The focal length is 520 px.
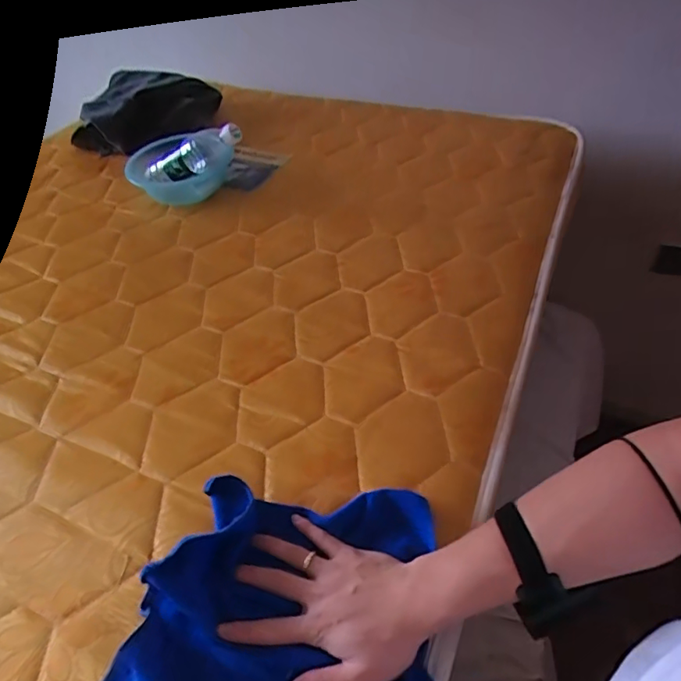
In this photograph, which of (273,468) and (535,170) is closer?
(273,468)

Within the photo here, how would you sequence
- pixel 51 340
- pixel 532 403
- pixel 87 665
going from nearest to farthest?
pixel 87 665
pixel 51 340
pixel 532 403

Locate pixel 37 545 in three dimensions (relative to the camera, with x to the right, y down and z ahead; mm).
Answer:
(-300, 203, 512)

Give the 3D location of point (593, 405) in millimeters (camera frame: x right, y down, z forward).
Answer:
(770, 199, 1574)

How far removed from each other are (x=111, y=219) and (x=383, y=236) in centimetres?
53.5

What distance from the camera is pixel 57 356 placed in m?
0.713

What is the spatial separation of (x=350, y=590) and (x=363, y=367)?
0.933 feet

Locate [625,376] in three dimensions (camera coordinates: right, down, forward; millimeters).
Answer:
(946, 118, 1712)

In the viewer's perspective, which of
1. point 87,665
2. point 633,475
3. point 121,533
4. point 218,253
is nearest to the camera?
point 633,475

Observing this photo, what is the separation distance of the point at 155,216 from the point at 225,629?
0.789 meters

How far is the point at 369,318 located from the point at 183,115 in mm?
760

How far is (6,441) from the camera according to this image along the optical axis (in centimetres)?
60.6

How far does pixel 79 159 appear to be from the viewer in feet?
3.912

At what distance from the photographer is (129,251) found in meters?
0.910

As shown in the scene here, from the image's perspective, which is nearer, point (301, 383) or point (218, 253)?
point (301, 383)

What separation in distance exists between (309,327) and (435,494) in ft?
0.970

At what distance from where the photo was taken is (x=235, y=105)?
1.279 m

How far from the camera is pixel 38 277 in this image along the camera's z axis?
2.825ft

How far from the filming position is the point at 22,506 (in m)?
0.546

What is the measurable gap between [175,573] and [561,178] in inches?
38.93

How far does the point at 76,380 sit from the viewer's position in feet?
2.215

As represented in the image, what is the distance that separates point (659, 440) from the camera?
0.400 metres

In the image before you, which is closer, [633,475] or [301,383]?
[633,475]
